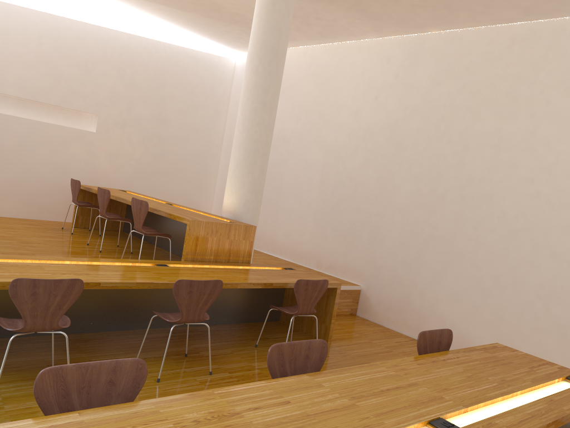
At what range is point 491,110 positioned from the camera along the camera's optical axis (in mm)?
5075

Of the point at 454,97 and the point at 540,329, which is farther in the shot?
the point at 454,97

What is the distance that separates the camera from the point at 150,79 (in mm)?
7800

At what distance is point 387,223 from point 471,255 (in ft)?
3.72

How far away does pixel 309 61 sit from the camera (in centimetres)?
728

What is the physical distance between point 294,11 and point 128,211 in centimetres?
364

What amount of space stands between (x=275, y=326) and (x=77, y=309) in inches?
78.0

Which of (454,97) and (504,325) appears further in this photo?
(454,97)

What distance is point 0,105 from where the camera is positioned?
6732 mm

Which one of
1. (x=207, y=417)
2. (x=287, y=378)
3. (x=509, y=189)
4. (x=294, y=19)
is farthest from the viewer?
(x=294, y=19)

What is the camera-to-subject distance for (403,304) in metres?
5.65

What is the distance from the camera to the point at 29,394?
282 cm

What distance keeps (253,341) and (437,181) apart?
2.69m

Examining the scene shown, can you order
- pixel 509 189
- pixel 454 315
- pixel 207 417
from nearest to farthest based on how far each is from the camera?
pixel 207 417 → pixel 509 189 → pixel 454 315

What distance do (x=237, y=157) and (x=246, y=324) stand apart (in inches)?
69.9

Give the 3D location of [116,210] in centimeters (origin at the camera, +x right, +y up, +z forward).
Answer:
(-247, 5, 723)

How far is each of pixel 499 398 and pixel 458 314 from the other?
293 cm

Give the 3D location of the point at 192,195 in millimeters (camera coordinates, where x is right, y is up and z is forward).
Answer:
(-1612, 315, 8586)

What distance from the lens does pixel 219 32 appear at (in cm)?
751

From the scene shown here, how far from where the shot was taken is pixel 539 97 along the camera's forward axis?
15.5 feet

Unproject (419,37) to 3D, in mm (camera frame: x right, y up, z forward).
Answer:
(1590, 2090, 5839)

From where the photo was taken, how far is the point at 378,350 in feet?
15.8

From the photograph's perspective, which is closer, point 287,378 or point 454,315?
point 287,378
